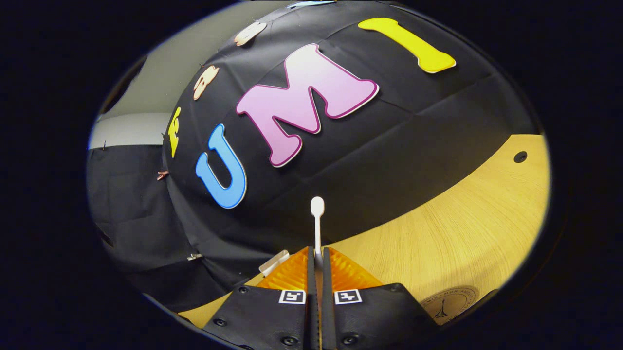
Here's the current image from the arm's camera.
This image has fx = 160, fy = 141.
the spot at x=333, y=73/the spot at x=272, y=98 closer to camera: The spot at x=333, y=73
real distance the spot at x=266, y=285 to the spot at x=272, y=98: 0.459 metres
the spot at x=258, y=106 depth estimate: 0.398 metres
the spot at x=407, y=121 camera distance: 0.287 metres
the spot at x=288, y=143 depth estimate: 0.394 metres
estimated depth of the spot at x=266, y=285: 0.073 metres
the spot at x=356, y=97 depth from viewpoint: 0.307 metres
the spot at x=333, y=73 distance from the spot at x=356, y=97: 0.099 metres
